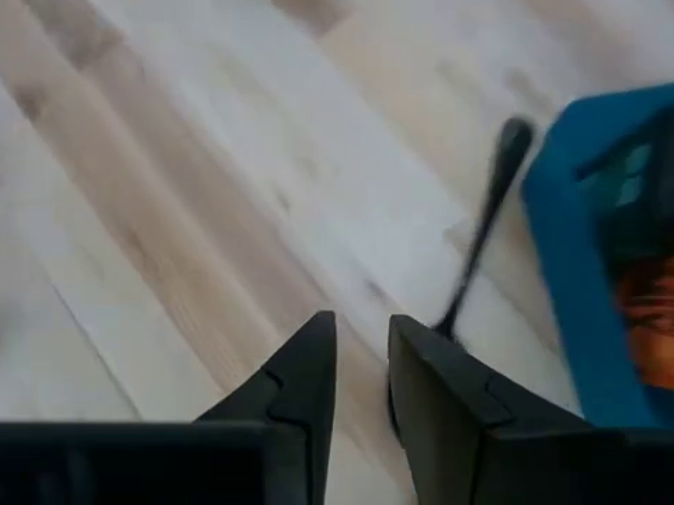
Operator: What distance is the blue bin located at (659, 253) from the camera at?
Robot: 20.9 cm.
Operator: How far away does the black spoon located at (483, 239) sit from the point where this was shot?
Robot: 26.9 cm.
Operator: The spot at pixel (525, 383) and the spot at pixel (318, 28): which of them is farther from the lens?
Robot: The spot at pixel (318, 28).
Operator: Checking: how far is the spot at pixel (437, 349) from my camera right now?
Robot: 8.3 cm.
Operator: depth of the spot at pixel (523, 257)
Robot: 26.8 cm.
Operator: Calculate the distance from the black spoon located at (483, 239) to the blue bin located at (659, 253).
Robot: 8.5 cm.
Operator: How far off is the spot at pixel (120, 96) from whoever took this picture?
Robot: 28.8 cm.
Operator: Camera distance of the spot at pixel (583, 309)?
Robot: 22.1 cm.
